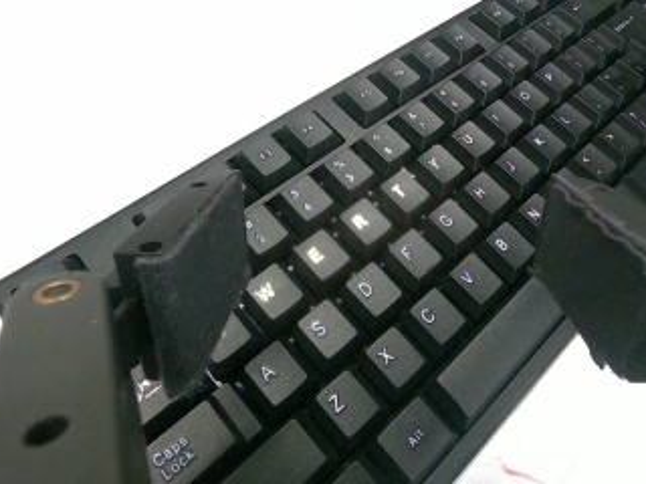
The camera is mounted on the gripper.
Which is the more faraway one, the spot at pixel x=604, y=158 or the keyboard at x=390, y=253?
The spot at pixel x=604, y=158
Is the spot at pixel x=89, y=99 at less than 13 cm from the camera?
No
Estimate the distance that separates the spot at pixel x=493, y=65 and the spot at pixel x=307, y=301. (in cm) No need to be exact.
13 cm
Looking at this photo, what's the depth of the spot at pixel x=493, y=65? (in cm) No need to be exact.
18 cm
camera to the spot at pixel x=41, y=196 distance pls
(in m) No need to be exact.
0.17 m
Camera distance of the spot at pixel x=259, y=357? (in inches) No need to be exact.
5 in
